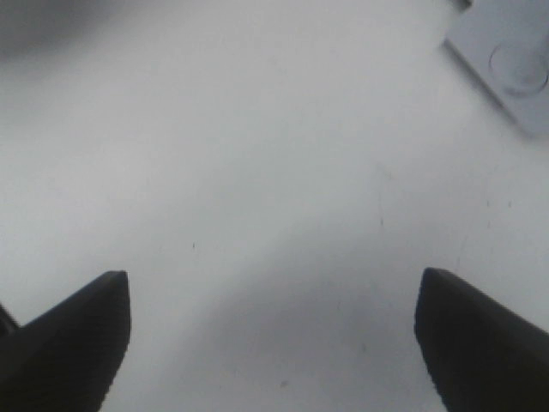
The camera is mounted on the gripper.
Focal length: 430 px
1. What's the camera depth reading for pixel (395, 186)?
0.282 m.
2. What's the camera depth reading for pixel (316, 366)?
0.261 m.
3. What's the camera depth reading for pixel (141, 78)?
0.266 m.
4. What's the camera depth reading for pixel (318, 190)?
0.273 m.
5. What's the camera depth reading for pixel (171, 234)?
0.256 m.
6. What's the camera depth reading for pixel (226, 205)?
0.263 m.
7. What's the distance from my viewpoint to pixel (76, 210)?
0.251 m.
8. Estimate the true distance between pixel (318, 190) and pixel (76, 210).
0.145 m.
